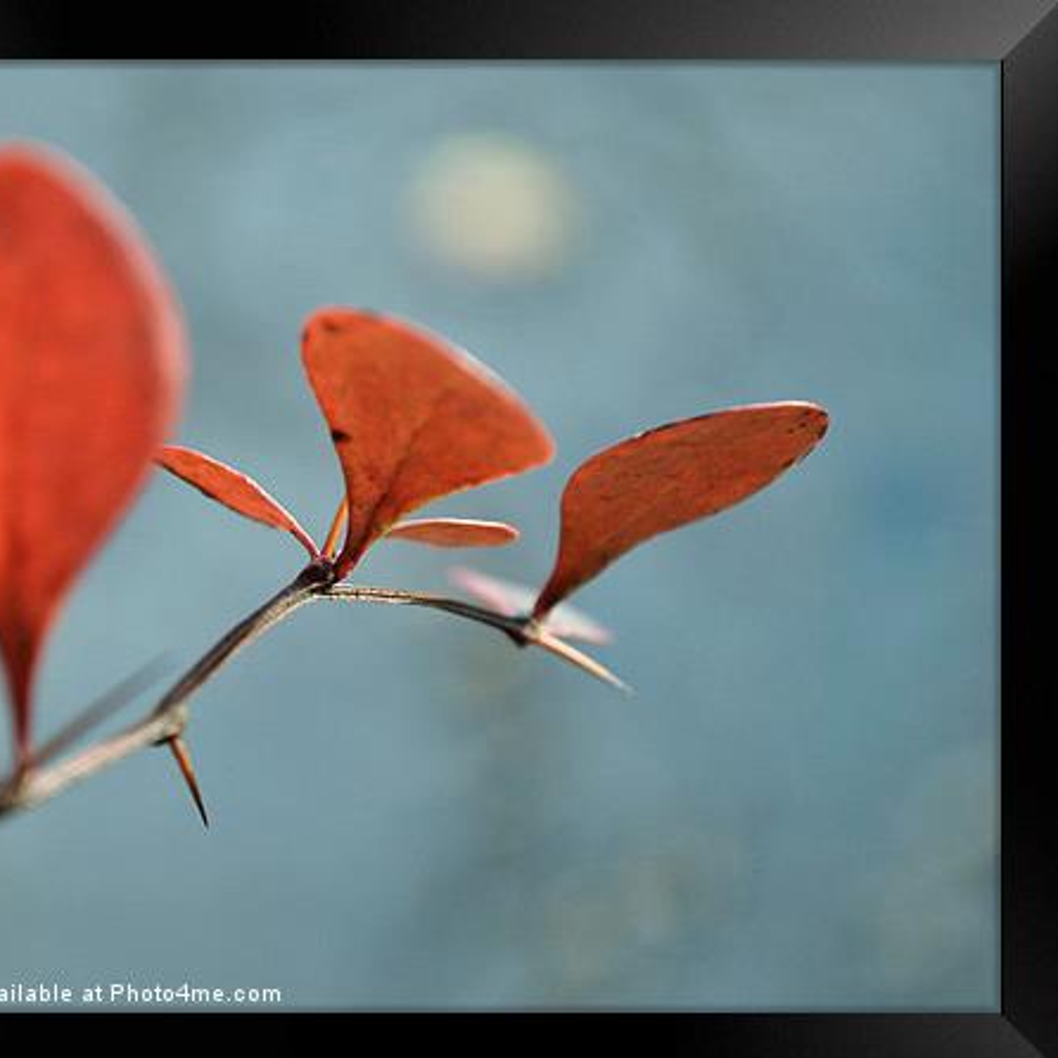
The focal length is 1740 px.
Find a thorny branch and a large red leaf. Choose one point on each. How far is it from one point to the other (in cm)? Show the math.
Thorny branch: pixel (41, 779), depth ≈ 8.6 cm
Large red leaf: pixel (15, 380), depth ≈ 7.7 cm
Difference across the image ≈ 1.9 cm
Depth difference = 8.6 - 7.7 = 0.9 cm
Distance = √(difference across the image² + depth difference²) = √(1.9² + 0.9²) = 2.1 cm
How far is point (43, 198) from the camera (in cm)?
7.3
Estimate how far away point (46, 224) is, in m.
0.074
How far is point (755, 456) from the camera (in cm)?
10.2
